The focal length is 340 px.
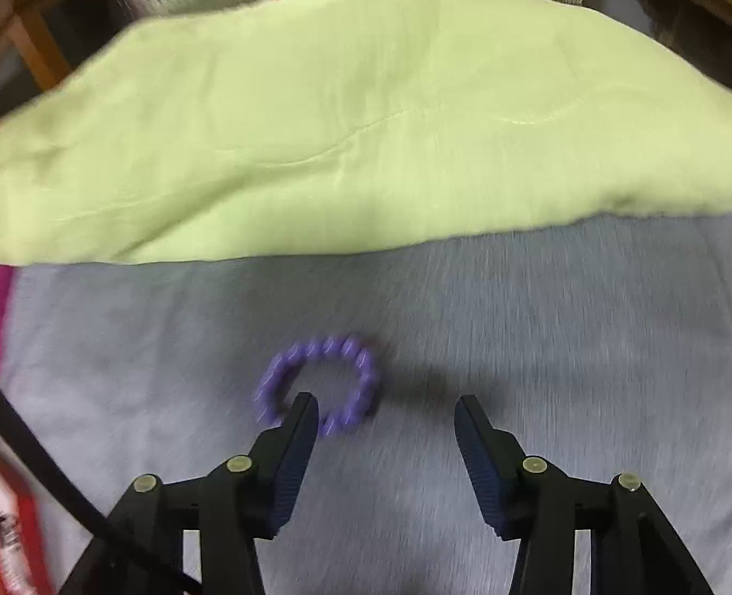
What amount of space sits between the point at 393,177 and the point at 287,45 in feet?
0.36

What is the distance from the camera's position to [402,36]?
6.36 inches

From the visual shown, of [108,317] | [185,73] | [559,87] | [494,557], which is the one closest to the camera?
[494,557]

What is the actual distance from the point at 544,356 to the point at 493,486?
0.09m

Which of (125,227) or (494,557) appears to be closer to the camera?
(494,557)

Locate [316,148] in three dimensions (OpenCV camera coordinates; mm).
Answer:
(-27, -81, 168)

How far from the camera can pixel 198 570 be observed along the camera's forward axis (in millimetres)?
120

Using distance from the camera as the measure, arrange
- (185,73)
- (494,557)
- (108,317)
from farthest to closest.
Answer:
(108,317) > (185,73) > (494,557)

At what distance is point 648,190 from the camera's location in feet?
0.44

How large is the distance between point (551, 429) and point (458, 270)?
0.311ft

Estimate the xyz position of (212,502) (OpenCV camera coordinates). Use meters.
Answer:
(-0.037, 0.047, 0.061)

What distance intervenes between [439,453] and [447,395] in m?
0.03

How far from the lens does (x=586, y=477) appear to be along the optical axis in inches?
4.50

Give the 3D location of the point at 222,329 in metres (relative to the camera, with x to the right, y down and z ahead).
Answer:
(-0.084, 0.018, 0.182)

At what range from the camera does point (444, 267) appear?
0.17 m

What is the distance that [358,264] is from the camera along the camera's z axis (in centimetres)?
18.6

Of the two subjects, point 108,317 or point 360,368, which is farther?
point 108,317

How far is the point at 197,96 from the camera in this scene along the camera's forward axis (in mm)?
157

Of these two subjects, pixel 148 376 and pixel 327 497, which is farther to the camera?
pixel 148 376

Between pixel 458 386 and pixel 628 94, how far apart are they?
0.20 meters

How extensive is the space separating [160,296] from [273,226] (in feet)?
0.33

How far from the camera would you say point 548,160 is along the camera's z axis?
147 millimetres

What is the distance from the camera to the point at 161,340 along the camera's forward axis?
18.7 centimetres
